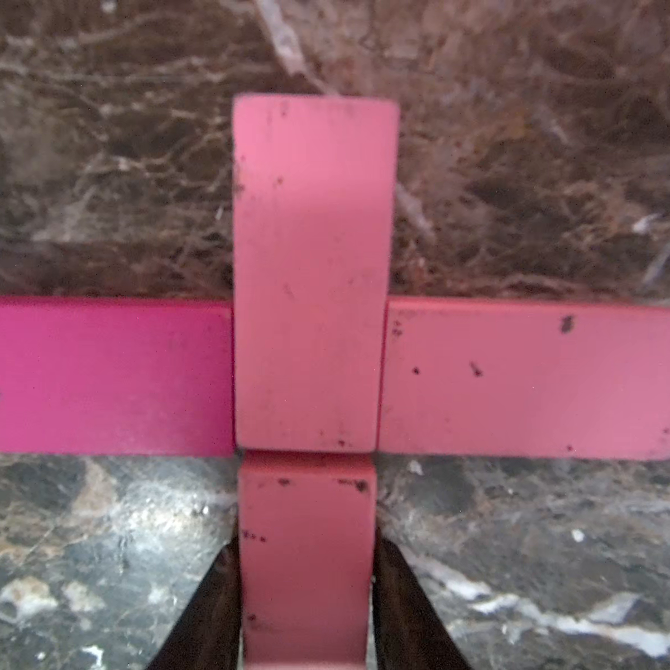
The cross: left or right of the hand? left
